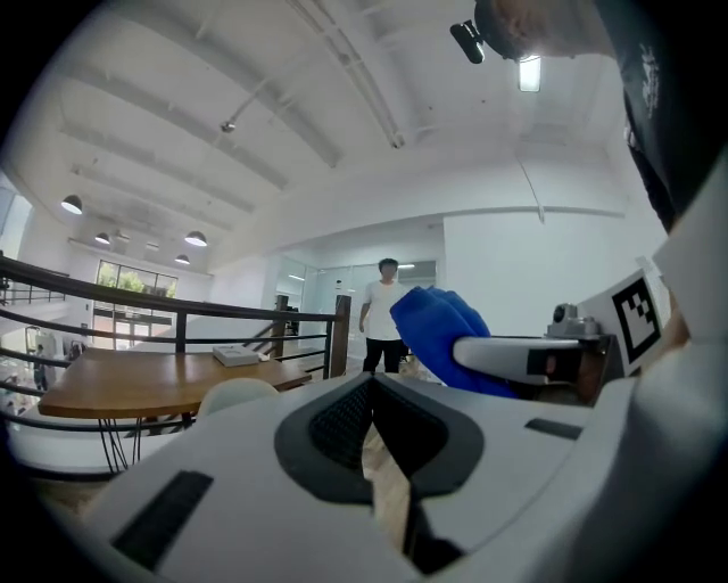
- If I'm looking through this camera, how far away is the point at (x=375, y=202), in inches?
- Around 80.7 inches
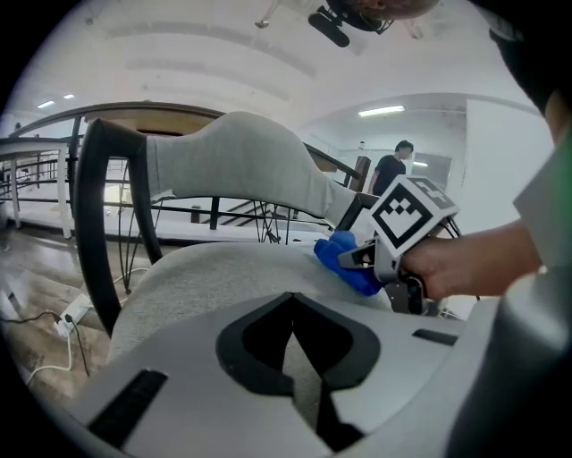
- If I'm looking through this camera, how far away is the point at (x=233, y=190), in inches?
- Around 14.0 inches
